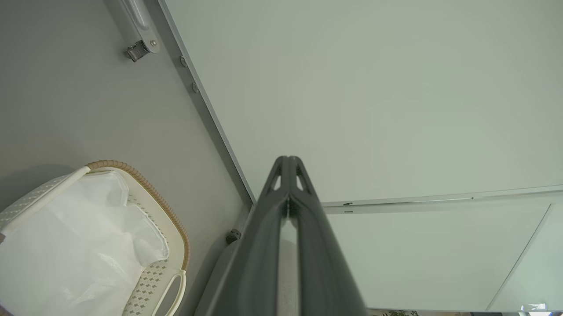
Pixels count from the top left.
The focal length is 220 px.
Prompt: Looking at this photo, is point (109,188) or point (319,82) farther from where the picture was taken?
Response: point (319,82)

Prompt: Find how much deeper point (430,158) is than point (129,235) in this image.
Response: ~26.3 centimetres

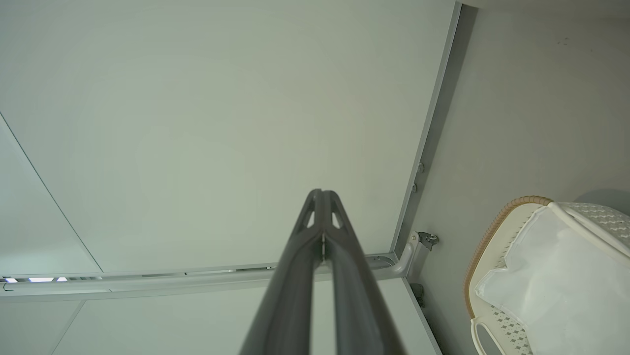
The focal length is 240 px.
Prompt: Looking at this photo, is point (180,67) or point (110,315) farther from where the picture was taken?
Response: point (110,315)

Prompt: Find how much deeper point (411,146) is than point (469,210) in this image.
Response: ~11.2 centimetres

